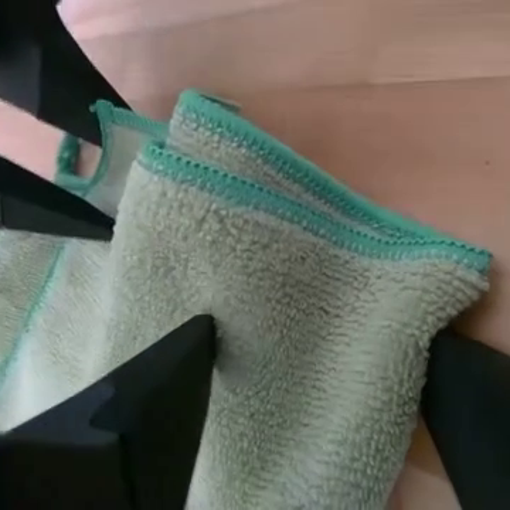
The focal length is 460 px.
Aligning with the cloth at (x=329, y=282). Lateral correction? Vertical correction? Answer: Shift 0.2 centimetres right and 1.2 centimetres up.
